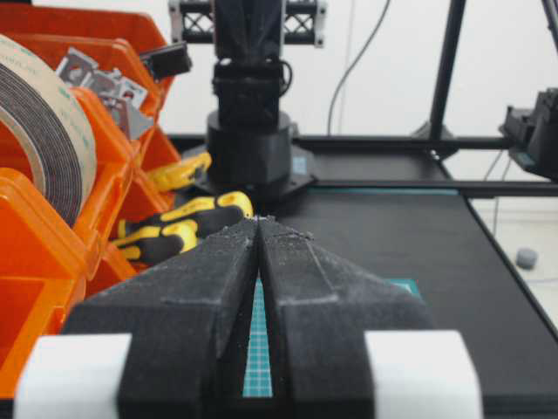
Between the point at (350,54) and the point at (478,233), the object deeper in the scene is the point at (350,54).
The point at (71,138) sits 242 mm from the camera.
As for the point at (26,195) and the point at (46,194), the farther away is the point at (46,194).
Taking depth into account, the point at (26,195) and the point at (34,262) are 27 mm apart.
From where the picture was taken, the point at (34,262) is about 220 mm away.
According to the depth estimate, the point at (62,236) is 227 mm from the camera.
